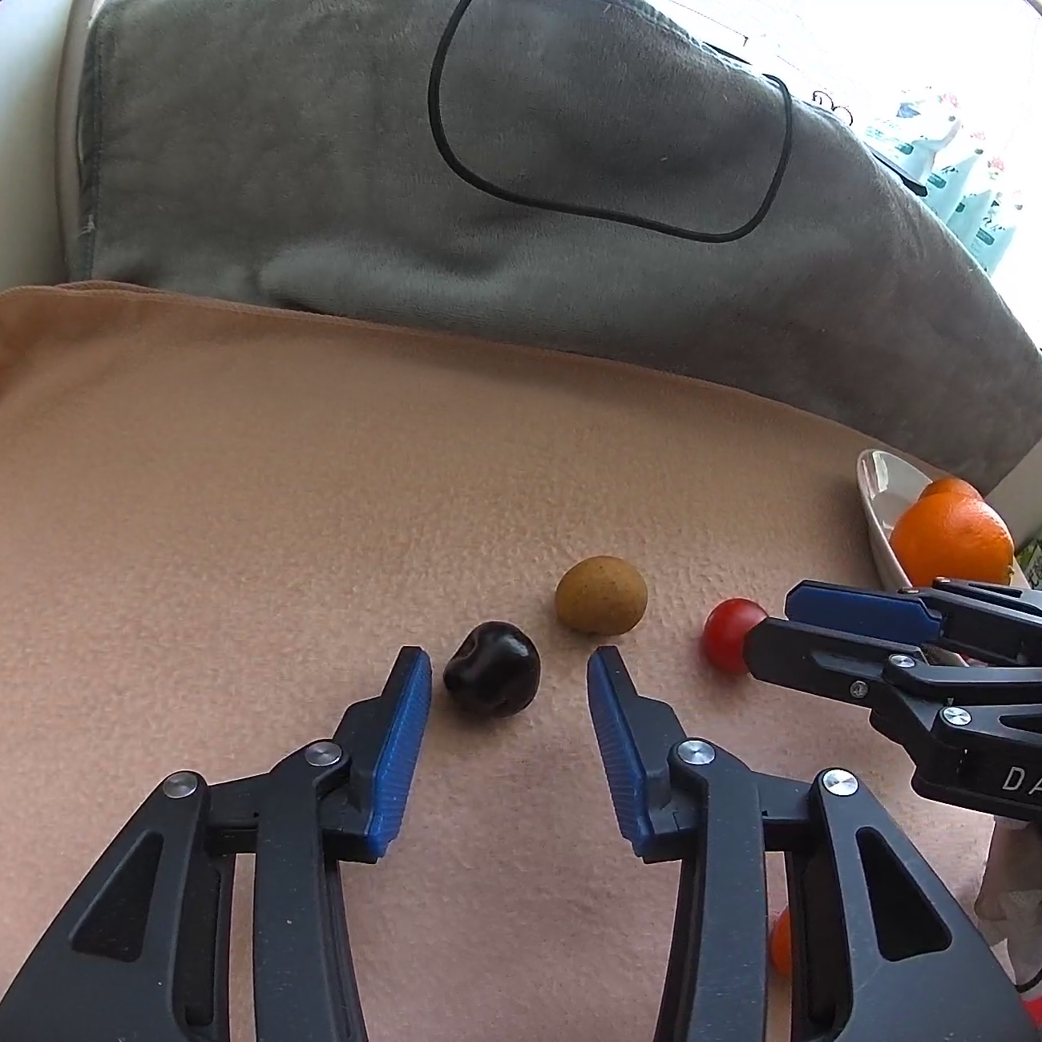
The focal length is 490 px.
Horizontally, relative to the peach cloth at pixel 191,530, is the red cherry tomato at pixel 735,616 left or right in the picture?
right
Is the red cherry tomato at pixel 735,616 sitting left or right of the dark cherry in the photo?
right
Is the dark cherry less than 50 millimeters wide from edge to edge? (Y/N)
Y
